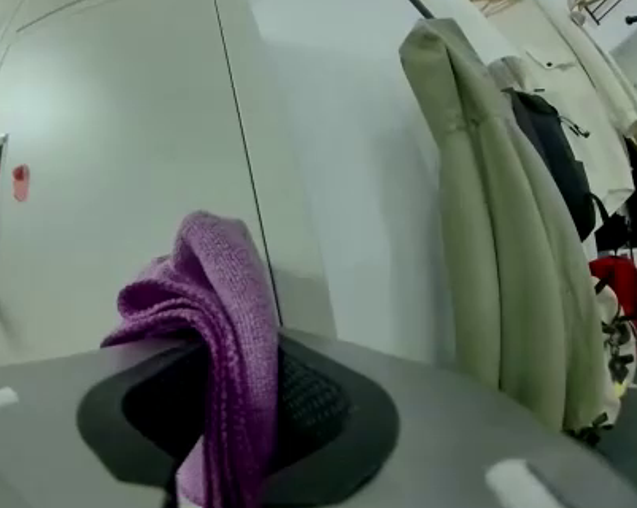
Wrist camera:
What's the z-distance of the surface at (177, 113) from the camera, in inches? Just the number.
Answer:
4.9
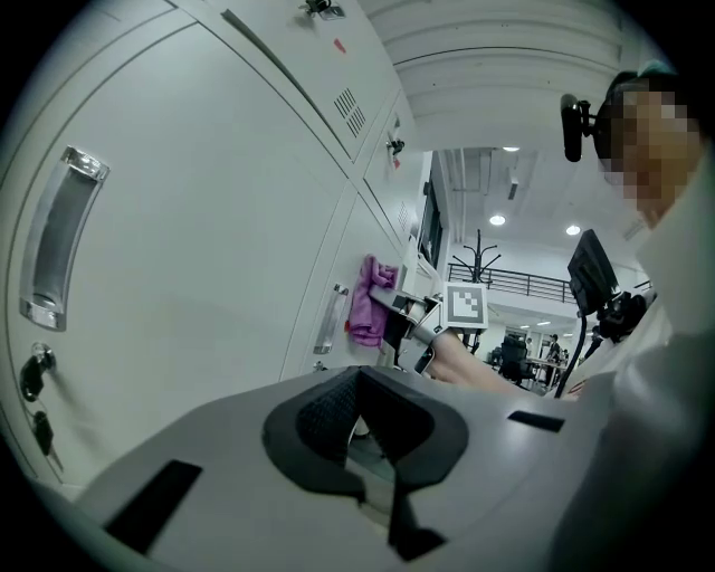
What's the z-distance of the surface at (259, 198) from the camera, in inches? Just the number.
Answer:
5.0
